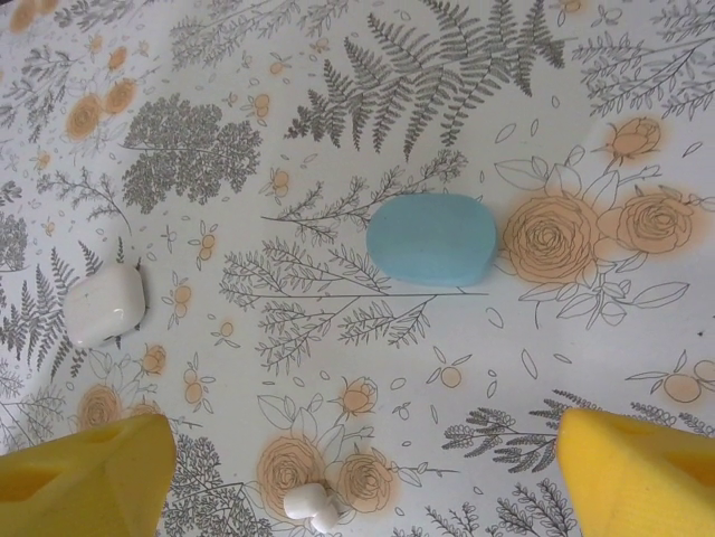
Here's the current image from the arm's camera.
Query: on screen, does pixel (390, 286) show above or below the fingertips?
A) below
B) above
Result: B
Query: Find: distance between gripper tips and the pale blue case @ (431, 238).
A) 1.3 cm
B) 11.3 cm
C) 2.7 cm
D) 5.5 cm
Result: B
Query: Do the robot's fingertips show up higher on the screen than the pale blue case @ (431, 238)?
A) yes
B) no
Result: B
